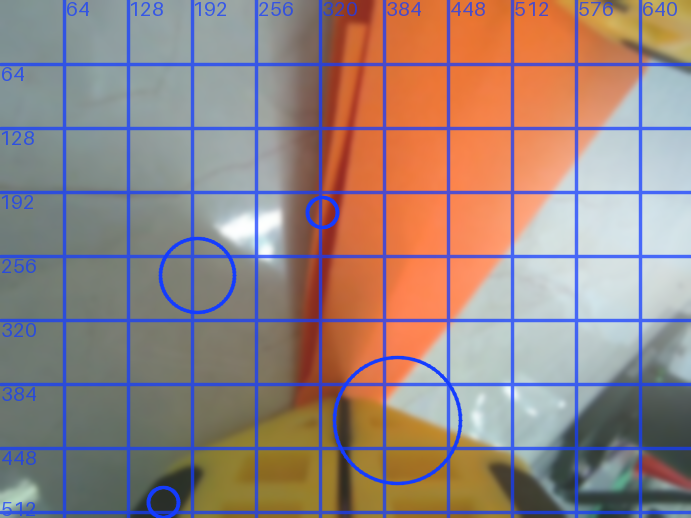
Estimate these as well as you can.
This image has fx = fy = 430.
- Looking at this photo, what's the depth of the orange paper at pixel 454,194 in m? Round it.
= 0.08
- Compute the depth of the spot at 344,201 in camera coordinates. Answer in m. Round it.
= 0.07
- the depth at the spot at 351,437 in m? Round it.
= 0.07
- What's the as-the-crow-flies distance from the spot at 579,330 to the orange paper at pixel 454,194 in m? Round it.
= 0.15
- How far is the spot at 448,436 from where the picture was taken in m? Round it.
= 0.07
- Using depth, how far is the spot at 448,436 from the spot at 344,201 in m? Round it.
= 0.04
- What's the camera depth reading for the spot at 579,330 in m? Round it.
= 0.19
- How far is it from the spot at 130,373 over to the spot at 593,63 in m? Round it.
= 0.11
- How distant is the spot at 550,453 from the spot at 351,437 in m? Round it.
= 0.25
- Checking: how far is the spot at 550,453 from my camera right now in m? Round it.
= 0.27
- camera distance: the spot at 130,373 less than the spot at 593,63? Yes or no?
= yes
